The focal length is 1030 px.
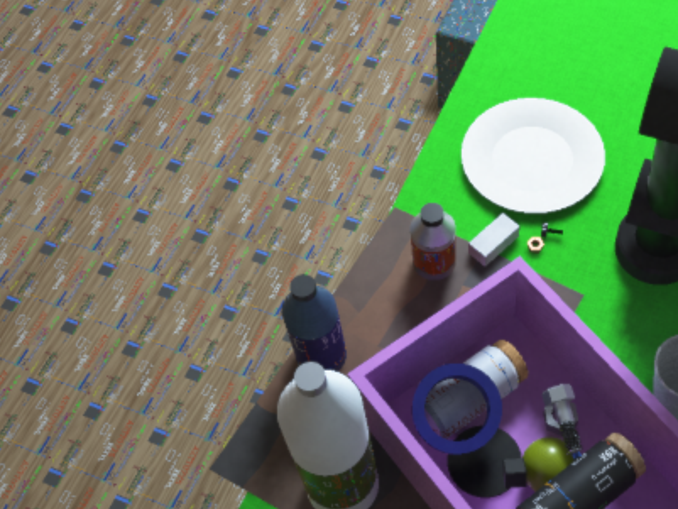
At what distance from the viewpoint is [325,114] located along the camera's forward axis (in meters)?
2.73

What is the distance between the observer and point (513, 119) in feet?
4.95

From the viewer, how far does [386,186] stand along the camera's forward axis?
258.3 centimetres

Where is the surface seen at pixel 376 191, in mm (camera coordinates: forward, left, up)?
(2578, -95, 156)

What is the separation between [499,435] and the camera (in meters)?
1.25

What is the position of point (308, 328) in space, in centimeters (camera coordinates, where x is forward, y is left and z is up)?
(122.0, 3.5, -8.8)

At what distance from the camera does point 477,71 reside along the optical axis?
5.173 ft

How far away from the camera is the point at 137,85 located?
284.2 cm

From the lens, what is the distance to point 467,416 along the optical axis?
1229 millimetres

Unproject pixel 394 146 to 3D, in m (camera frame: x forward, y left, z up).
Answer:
(2.647, -0.145, 0.278)

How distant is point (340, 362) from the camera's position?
132.2 centimetres

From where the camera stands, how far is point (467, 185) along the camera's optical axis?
1467mm
